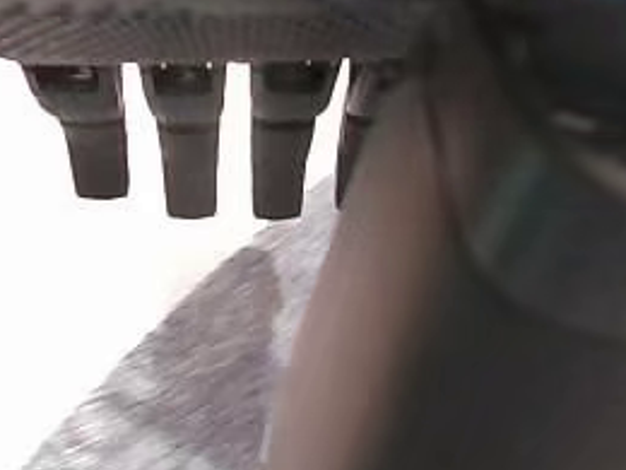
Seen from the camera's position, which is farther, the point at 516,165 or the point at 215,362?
the point at 215,362

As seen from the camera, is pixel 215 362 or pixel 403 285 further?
pixel 215 362

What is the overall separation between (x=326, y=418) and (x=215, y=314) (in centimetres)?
51.2

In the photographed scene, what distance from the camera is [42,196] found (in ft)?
1.909

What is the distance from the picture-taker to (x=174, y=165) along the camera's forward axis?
16.6 cm

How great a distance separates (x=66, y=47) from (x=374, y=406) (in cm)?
5.1

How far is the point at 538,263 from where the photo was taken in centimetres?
4.9

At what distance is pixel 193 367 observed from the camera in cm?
55.4

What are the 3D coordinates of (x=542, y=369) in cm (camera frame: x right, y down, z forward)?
(1.6, 0.9, 5.1)

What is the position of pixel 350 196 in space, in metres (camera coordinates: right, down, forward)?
(0.003, -0.003, 0.067)

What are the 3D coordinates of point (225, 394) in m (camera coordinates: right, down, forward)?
(-0.069, 0.123, 0.551)

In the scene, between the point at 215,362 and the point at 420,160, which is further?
the point at 215,362

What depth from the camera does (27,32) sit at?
7.3 cm

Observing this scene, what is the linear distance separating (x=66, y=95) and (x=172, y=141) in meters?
0.031

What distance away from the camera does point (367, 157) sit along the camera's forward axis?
2.53 inches

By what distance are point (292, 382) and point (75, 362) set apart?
0.513 metres

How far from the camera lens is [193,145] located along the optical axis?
0.520 feet

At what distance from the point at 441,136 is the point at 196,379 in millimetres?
522

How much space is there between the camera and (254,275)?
0.581 meters

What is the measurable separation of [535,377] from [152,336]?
20.82 inches

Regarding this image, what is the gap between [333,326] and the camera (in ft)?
0.211
